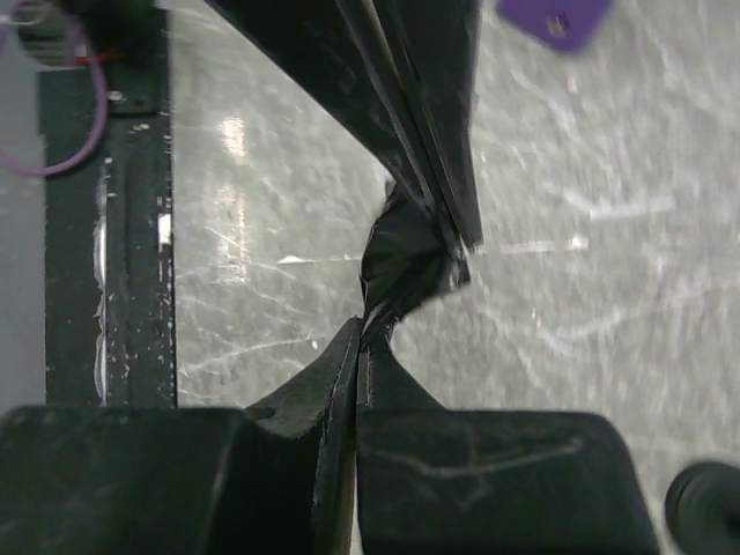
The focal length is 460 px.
distance from camera to the spot at pixel (183, 399) ... 434 mm
distance from camera to the spot at pixel (443, 133) ... 92 mm
distance from camera to the spot at pixel (207, 256) ... 451 mm
